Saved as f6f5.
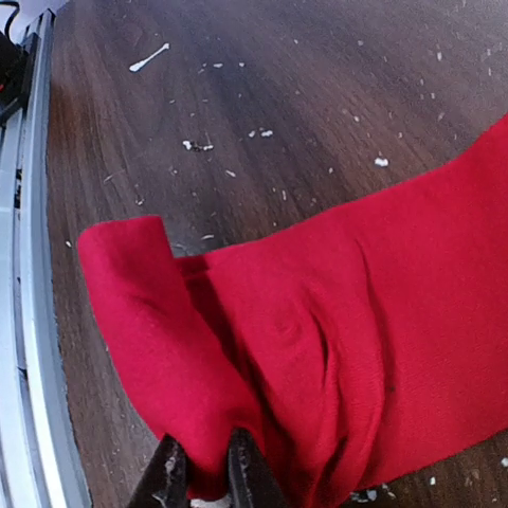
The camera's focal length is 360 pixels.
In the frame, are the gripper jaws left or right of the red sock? Left.
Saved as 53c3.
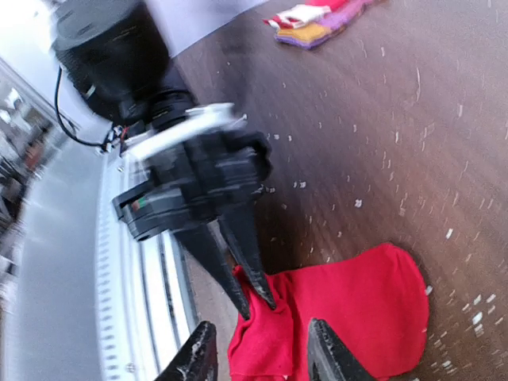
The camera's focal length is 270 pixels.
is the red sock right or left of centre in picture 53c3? Right.
